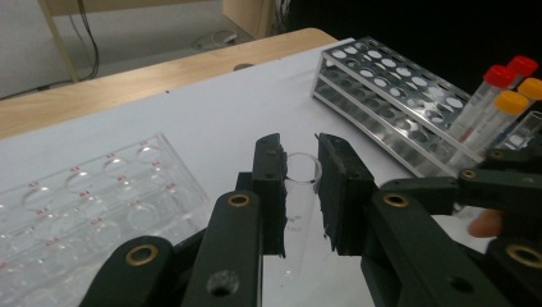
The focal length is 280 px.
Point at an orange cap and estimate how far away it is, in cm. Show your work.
Location: (510, 102)
Endpoints: (506, 111), (516, 92)
Span in pixels = √((516 - 506)² + (111 - 92)²) = 21 px
True span ≈ 1.8 cm
Distance from the camera = focal length · true span / span in pixels = 280 · 1.8 / 21 = 24.0 cm
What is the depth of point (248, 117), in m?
0.363
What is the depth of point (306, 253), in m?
0.249
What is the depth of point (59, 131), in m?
0.304
